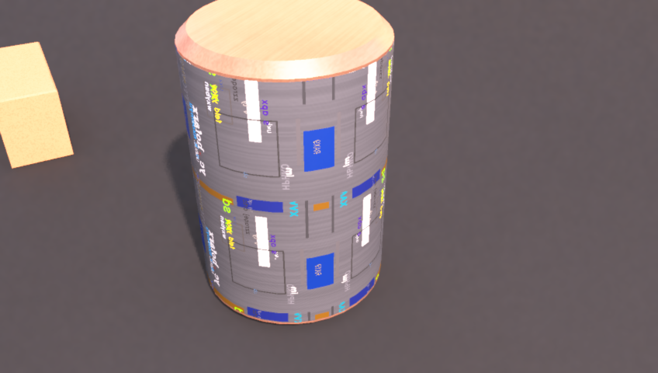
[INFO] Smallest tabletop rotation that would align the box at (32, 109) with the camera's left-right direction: 63 deg
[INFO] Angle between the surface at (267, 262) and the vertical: 0 deg
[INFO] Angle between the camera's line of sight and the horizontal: 34 deg
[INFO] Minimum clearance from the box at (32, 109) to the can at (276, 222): 4.6 inches
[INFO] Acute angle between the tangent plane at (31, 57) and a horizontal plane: 0 deg
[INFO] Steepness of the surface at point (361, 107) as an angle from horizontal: 90 deg
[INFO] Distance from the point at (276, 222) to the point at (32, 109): 7.2 inches
